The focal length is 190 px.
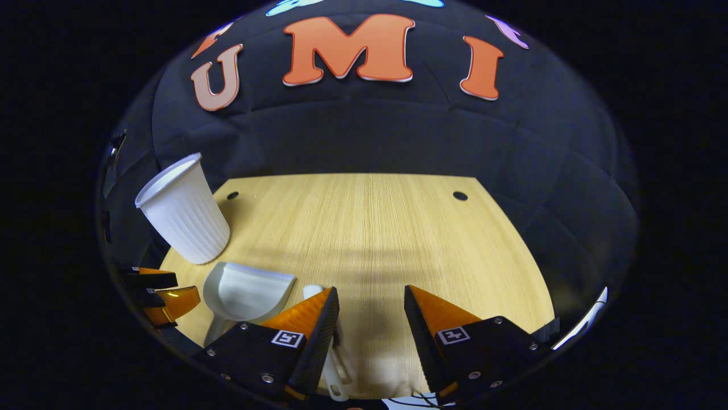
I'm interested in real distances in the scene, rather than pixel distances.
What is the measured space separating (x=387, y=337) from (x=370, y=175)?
53.8 cm

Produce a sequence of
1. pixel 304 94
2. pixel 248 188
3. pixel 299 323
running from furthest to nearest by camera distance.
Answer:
pixel 248 188 → pixel 304 94 → pixel 299 323

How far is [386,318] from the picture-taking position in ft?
0.82

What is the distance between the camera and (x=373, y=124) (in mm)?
489

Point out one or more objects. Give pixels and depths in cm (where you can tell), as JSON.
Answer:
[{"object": "dustpan", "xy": [244, 293], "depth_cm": 25.8}, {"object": "cup", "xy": [185, 210]}]

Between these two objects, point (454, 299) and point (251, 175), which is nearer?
point (454, 299)

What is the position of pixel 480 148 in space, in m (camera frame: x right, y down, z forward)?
(0.403, -0.240, 0.510)

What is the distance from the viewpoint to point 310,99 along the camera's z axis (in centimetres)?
42.1

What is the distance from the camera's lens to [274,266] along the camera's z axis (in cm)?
32.1

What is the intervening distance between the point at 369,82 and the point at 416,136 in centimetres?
23.7

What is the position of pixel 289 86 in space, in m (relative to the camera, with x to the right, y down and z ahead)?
(-0.217, -0.397, 0.372)

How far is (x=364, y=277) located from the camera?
1.031 feet

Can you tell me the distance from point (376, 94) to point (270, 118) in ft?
1.07

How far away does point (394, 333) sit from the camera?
0.23m

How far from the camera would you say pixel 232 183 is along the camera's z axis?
1.962 ft

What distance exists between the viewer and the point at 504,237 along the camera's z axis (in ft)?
1.24

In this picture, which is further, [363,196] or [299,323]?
[363,196]

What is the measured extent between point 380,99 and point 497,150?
45.5 cm
